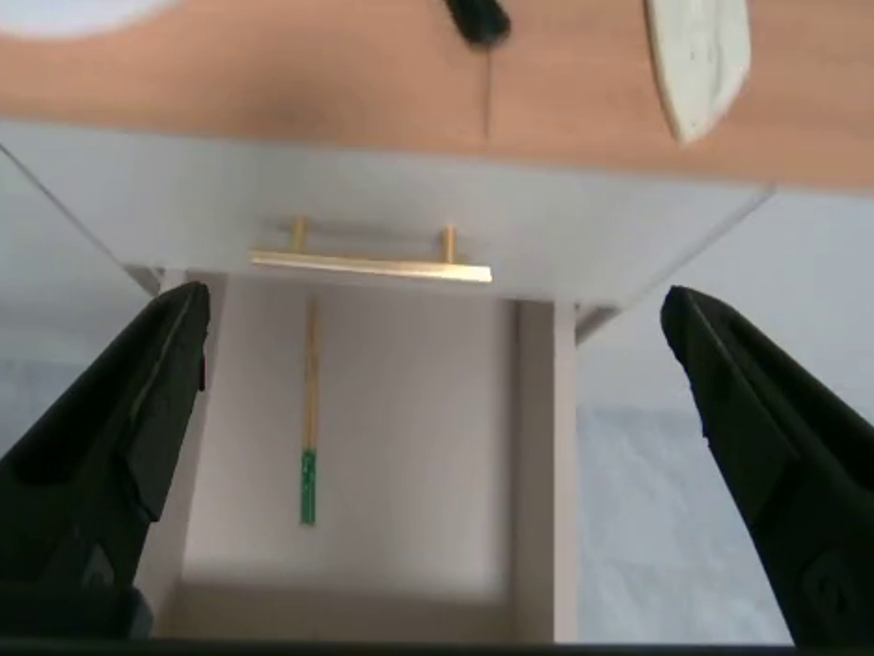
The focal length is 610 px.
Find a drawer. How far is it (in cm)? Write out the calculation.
Position in the image: (183, 200)
Edges: (49, 189), (695, 246)
Size in the image = sqrt((695 - 49)**2 + (246 - 189)**2) = 649 px
Actual size ~ 42.2 cm
Depth = focal length * actual size / size in the image = 610 * 42.2 / 649 = 39.7 cm
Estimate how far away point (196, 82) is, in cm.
27.6
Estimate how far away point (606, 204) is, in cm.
36.4
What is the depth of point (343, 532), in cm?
60.3
